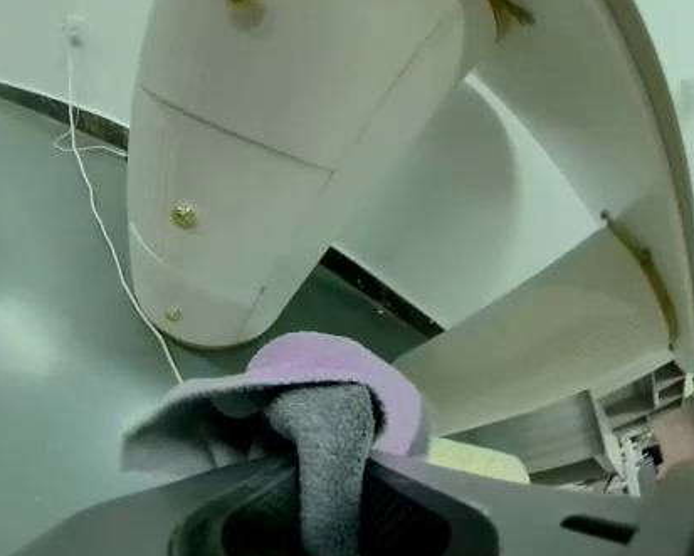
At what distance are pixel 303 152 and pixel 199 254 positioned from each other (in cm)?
19.1

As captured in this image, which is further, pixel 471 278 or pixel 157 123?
pixel 471 278

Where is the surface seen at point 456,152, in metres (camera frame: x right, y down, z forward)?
(0.295, -0.348, 0.660)

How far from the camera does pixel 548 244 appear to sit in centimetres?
74.6

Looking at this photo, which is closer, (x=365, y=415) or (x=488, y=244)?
(x=365, y=415)

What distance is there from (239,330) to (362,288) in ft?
1.844

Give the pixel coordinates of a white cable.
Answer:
(123, 283)

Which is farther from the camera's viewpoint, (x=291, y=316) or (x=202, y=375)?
(x=291, y=316)

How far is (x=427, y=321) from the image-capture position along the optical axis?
1.036 m

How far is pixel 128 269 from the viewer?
516 mm

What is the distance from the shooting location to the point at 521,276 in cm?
83.4

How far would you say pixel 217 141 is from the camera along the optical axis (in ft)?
0.708

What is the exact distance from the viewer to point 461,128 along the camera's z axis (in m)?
0.622

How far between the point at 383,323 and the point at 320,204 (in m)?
0.723

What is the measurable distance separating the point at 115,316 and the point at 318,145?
0.567 meters

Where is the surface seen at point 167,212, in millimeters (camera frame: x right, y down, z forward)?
(-212, -88, 265)

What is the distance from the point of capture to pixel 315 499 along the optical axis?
0.203 feet

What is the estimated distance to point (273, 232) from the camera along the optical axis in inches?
12.56
